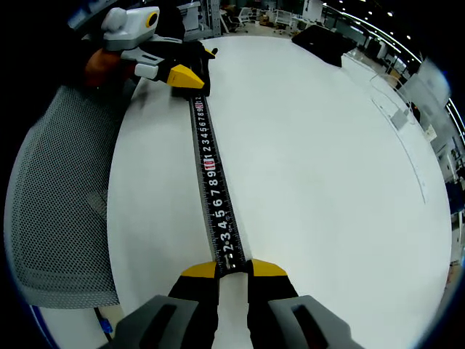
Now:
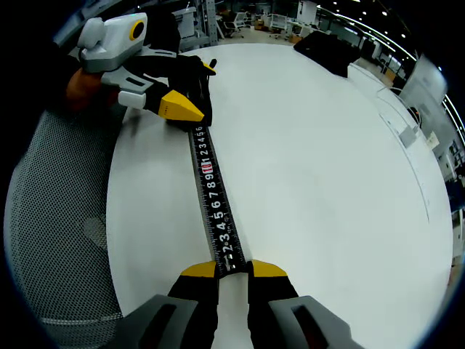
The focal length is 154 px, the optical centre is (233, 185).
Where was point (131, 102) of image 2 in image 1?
[145, 73]
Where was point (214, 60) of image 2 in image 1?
[216, 49]
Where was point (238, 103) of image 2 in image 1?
[235, 82]
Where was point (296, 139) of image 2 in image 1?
[284, 109]
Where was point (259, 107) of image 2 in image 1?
[252, 85]
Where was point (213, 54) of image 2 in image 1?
[215, 45]
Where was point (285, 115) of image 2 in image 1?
[275, 92]
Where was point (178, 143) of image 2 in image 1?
[180, 111]
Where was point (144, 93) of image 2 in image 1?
[156, 65]
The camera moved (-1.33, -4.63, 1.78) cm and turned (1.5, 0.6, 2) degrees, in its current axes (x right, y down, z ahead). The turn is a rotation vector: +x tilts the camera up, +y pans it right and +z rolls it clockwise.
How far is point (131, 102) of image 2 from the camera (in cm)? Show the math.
Match in image 1: (145, 73)
Lens distortion: too large to triangulate
Depth by eye ≈ 11.9 cm
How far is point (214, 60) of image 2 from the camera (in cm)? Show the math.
Match in image 1: (216, 49)
Lens distortion: too large to triangulate
Depth by eye ≈ 28.3 cm
